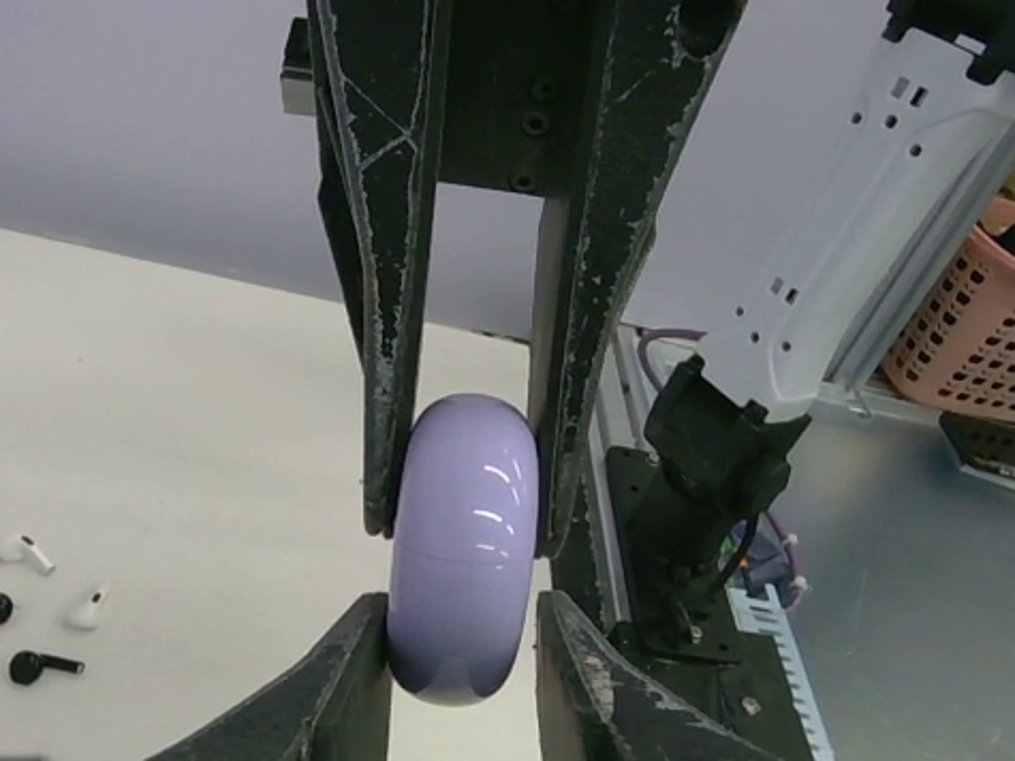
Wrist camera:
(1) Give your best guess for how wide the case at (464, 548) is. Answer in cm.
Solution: Close to 2.0 centimetres.
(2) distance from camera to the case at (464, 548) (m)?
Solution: That's 0.113 metres.
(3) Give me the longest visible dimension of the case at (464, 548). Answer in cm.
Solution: around 4.6 centimetres
